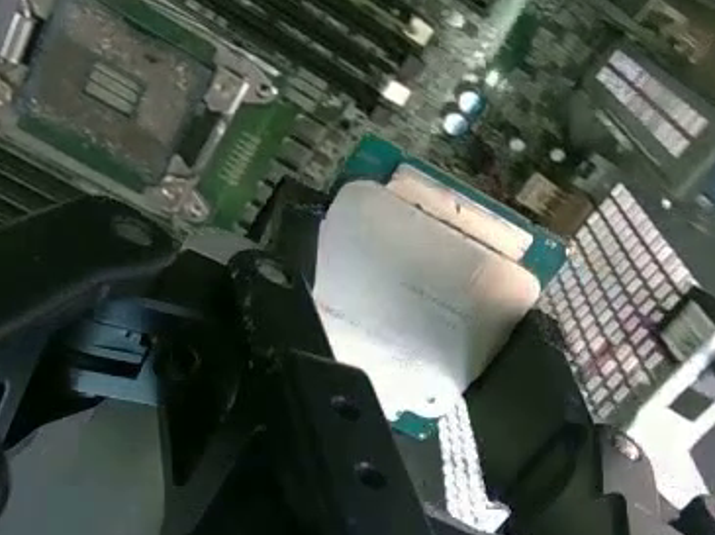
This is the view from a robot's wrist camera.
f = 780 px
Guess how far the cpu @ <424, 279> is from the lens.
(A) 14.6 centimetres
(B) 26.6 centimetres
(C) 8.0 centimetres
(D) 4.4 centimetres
(A)

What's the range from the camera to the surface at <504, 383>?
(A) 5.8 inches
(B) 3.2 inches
(A)

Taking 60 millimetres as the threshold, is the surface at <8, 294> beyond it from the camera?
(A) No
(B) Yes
(B)

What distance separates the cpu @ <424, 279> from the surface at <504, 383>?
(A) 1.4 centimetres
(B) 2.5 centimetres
(B)

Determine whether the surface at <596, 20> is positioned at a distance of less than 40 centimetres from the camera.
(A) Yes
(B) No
(A)

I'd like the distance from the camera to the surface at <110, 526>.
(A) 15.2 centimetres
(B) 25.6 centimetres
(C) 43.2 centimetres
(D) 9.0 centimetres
(B)

